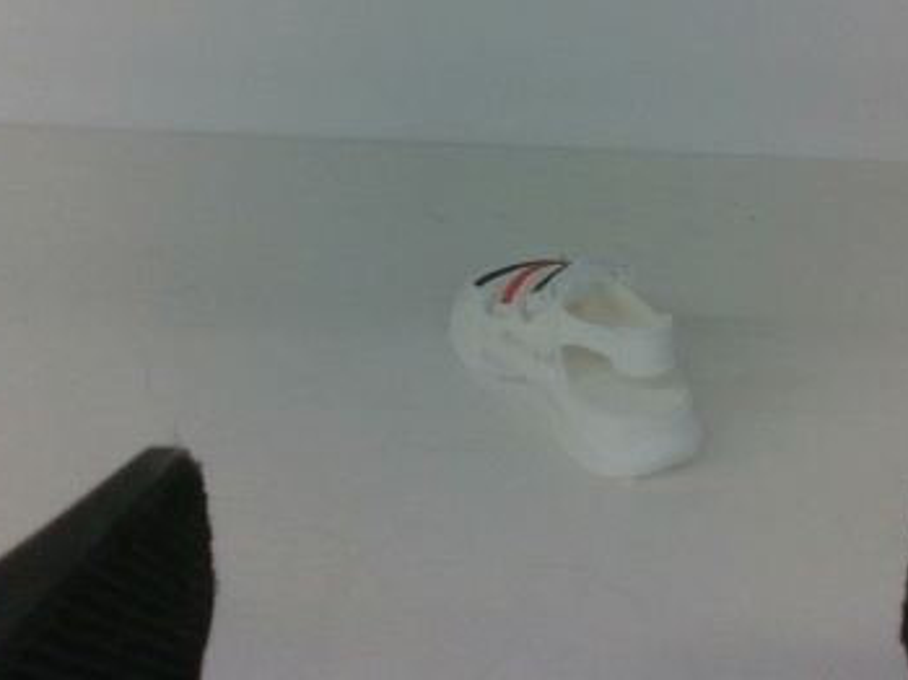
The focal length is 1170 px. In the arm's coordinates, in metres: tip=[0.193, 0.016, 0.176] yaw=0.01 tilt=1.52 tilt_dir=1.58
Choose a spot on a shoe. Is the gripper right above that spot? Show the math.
Shoe: pixel (569, 364)
Going straight down, the gripper lands: below the image
Offset right in the image ≈ 0.014 m
Offset up in the image ≈ 0.261 m
Image right, in the arm's axes = (cos(yaw), sin(yaw)) = (cos(0.01), sin(0.01)) = (1.000, 0.010)
Image up, in the arm's axes = (-sin(yaw), cos(yaw)) = (-0.010, 1.000)
Move = offset right × image right + offset up × image up = 0.014 × (1.000, 0.010) + 0.261 × (-0.010, 1.000) = (0.011, 0.261) m
Target = tip + move = (0.193, 0.016) + (0.011, 0.261) = (0.204, 0.277) m
Distance to move = √(0.011² + 0.261²) = 0.261 m
Lined up (within 0.02 m)? 0.261 ≥ 0.02, so no
